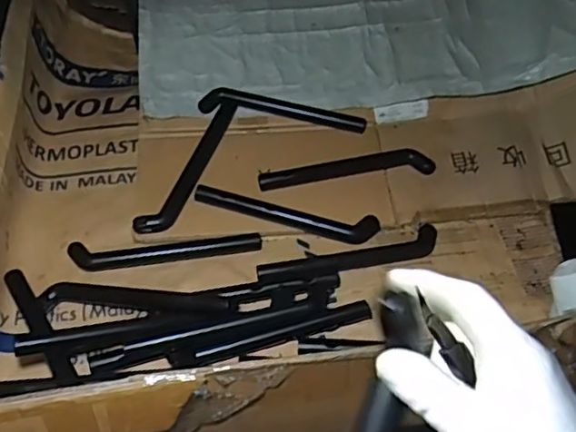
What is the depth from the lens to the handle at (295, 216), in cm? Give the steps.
Edge pixels: (194, 199), (378, 232)
Actual size across the line of sight ≈ 25.0 cm
Size in the image = √((378 - 194)² + (232 - 199)²) = 187 px
Focal length ≈ 610 px
Depth = focal length · actual size / size in the image = 610 · 25.0 / 187 = 81.6 cm
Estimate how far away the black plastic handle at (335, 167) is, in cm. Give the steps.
Edge pixels: (257, 177), (431, 160)
Actual size across the line of sight ≈ 24.9 cm
Size in the image = √((431 - 257)² + (177 - 160)²) = 175 px
Depth = focal length · actual size / size in the image = 610 · 24.9 / 175 = 86.8 cm
